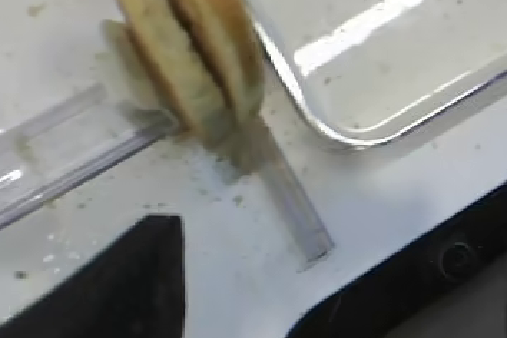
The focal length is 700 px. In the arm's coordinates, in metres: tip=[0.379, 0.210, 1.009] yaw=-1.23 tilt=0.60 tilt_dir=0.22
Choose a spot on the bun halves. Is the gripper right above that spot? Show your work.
Bun halves: pixel (184, 19)
Going straight down, the gripper lands at: (304, 260)
Gap right in the image ≈ -0.046 m
Gap up in the image ≈ 0.083 m
Image right, in the arm's axes = (cos(yaw), sin(yaw)) = (cos(-1.23), sin(-1.23)) = (0.334, -0.942)
Image up, in the arm's axes = (-sin(yaw), cos(yaw)) = (0.942, 0.334)
Move = gap right × image right + gap up × image up = -0.046 × (0.334, -0.942) + 0.083 × (0.942, 0.334) = (0.063, 0.071) m
Target = tip + move = (0.379, 0.210) + (0.063, 0.071) = (0.442, 0.281) m
Distance to move = √(0.063² + 0.071²) = 0.095 m
Lined up (within 0.02 m)? 0.095 ≥ 0.02, so no
